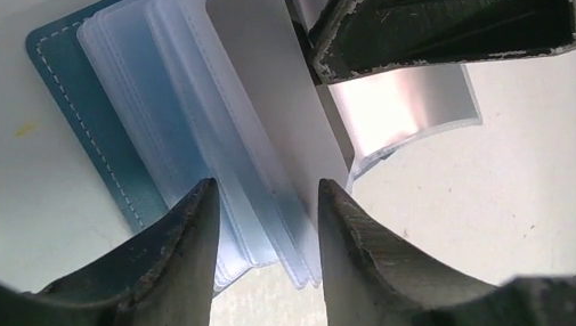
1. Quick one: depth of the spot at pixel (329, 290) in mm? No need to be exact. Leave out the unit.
116
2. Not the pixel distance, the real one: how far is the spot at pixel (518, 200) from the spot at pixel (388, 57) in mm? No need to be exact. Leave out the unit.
176
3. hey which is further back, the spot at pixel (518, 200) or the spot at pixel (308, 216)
spot at pixel (518, 200)
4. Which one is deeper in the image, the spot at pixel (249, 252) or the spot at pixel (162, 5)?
spot at pixel (249, 252)
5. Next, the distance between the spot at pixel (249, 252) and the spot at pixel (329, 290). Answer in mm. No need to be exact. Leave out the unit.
49
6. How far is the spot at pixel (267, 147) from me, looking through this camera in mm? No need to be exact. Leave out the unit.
140
